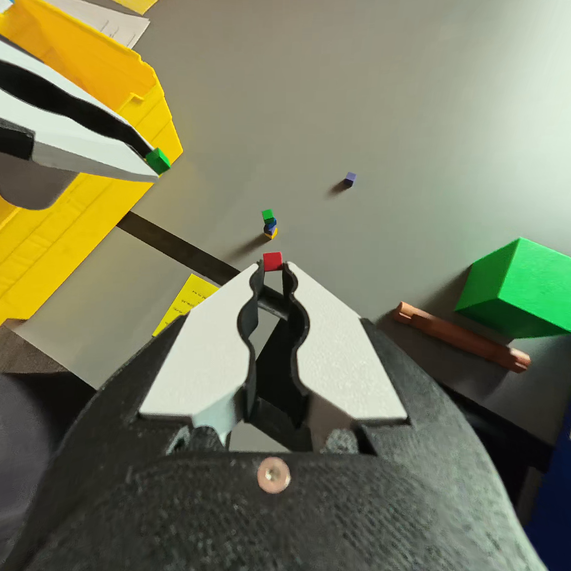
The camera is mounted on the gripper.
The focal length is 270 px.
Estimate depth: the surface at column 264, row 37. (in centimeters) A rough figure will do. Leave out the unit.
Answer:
39
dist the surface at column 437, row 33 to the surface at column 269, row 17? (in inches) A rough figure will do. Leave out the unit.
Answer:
9
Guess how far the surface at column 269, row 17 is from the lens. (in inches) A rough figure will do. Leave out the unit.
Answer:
16
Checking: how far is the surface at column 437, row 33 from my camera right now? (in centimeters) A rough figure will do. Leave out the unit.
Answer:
39
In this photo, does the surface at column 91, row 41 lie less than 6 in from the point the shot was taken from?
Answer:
no
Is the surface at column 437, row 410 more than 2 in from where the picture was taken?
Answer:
yes
